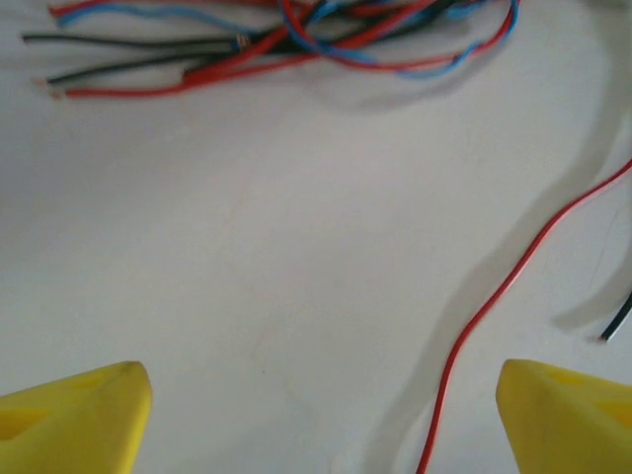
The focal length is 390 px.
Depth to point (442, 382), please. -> About 0.160 m
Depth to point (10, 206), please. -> About 0.169 m
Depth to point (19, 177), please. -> About 0.170 m
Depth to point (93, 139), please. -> About 0.171 m
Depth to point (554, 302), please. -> About 0.163 m
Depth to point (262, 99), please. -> About 0.172 m
